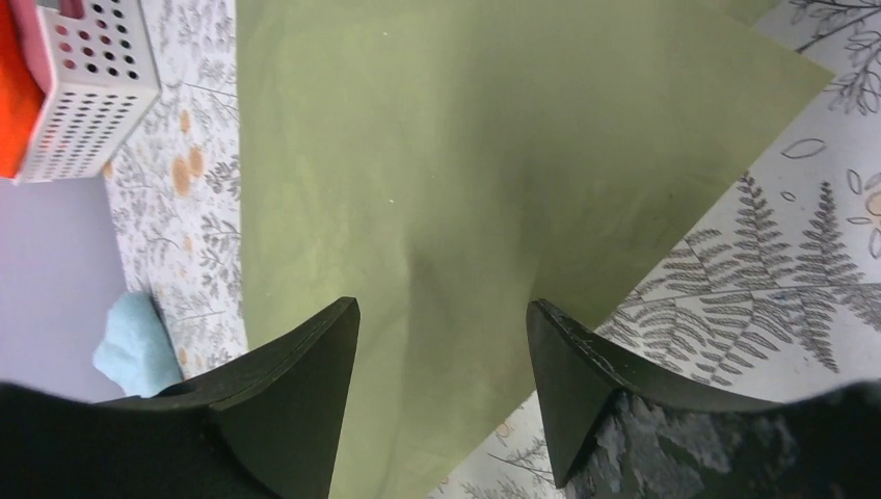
Prompt: Which direction, right or left, would a camera pan that heads away from the white perforated basket seen at (102, 96)?
Response: right

Prompt: Which side of centre, right or left, is the only one the part of the white perforated basket seen at (102, 96) is absent from?
Response: right

